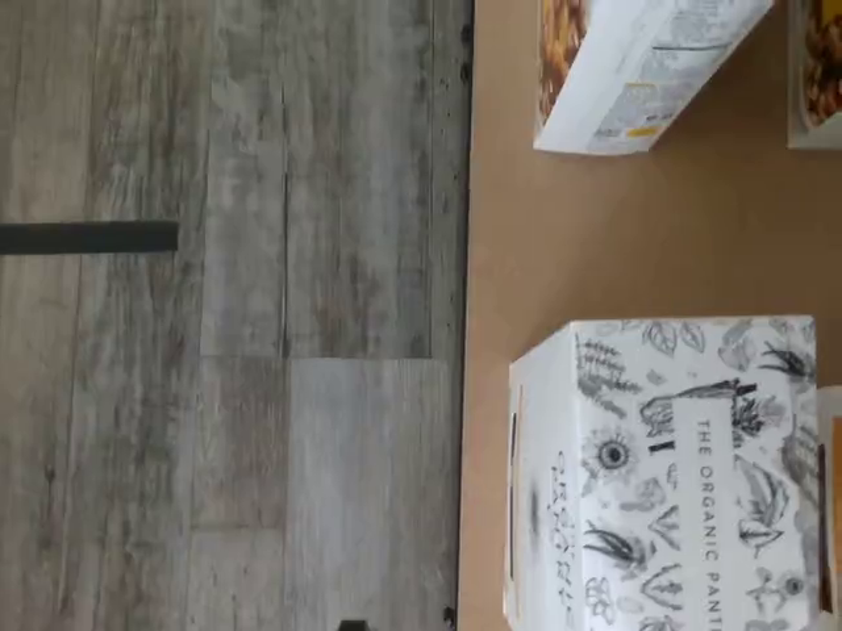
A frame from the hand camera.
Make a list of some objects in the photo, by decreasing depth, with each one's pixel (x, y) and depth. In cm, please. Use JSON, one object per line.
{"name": "white food box", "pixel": [615, 75], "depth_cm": 30.5}
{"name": "white food box", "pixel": [663, 475], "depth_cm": 20.2}

